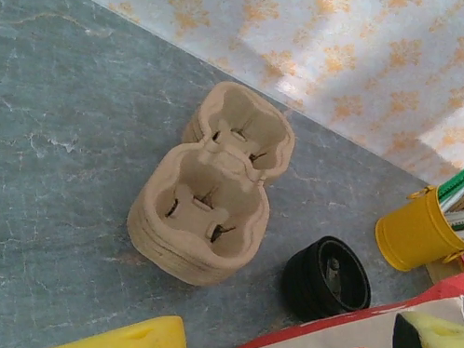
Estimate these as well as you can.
Imagine looking back at the camera from the far side of the scene. Would the brown cup carrier be on your left or right compared to the yellow cup? Return JSON.

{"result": "right"}

In the camera's view, should the gripper head right or left to get from the brown cup carrier to the yellow cup? Return JSON.

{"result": "right"}

